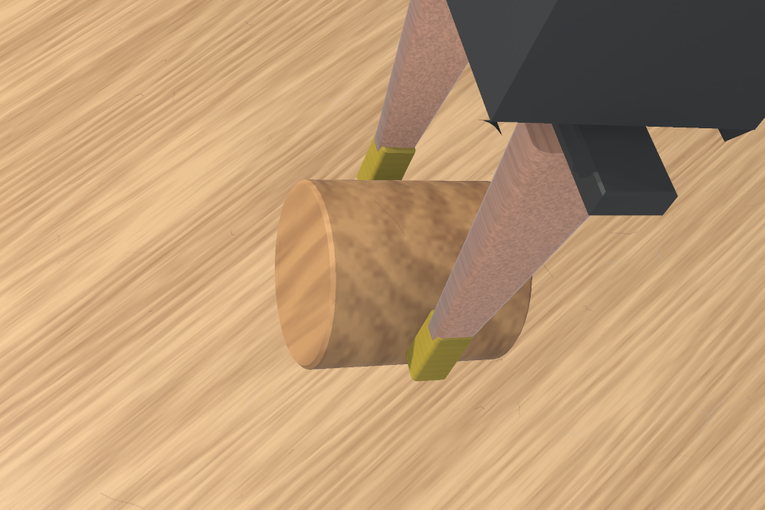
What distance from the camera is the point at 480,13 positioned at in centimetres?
17.3

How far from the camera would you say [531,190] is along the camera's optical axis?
19.4 cm

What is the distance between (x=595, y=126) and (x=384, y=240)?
0.074 m

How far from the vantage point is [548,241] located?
21.1 centimetres

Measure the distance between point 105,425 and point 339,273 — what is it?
0.734 feet

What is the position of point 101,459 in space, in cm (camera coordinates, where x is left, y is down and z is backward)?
(10.5, 7.7, -42.6)

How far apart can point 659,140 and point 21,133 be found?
11.23 inches

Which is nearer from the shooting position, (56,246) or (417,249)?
(417,249)

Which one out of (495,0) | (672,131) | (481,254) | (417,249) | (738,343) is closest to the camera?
(495,0)

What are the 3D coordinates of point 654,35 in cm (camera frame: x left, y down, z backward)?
(-3.9, -3.1, -16.3)

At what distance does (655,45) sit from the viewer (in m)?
0.164

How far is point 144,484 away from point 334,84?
20.4 cm

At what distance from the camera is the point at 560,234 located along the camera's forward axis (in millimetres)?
210

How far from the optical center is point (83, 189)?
48.9 centimetres

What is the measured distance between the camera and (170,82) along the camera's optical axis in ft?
1.710

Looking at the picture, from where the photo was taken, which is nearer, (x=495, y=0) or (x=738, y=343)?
(x=495, y=0)

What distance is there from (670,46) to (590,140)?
2.1 centimetres

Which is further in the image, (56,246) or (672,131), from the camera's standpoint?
(672,131)

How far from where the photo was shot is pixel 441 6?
232 mm

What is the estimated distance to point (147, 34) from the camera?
536 mm

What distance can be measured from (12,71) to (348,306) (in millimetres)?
337

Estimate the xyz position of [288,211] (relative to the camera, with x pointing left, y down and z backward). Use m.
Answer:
(0.022, -0.010, -0.268)

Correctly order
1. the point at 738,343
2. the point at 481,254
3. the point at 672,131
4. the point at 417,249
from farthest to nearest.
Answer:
the point at 672,131 → the point at 738,343 → the point at 417,249 → the point at 481,254
